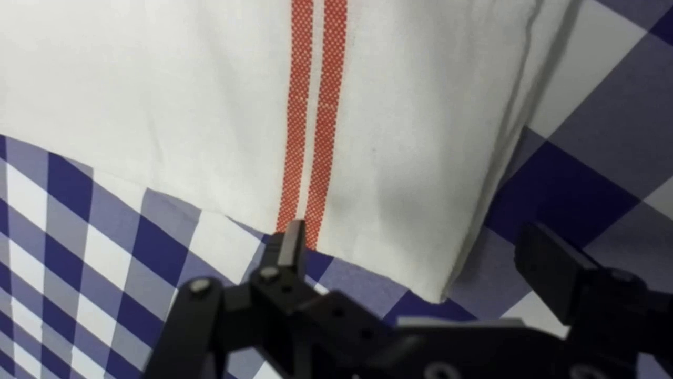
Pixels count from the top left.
Input: Am I right that the towel at <236, 94> is closer to the camera than the checked table at <573, 195>, or not?
Output: no
Input: Who's closer to the camera, the spot at <571, 203> or the spot at <421, 247>?
Output: The closer one is the spot at <571, 203>.
Input: Checking: how far is the spot at <299, 96> from my camera right now?
Output: About 17.5cm from the camera.
Input: Say the depth of the spot at <105, 298>.
Output: Somewhere near 32.0cm.
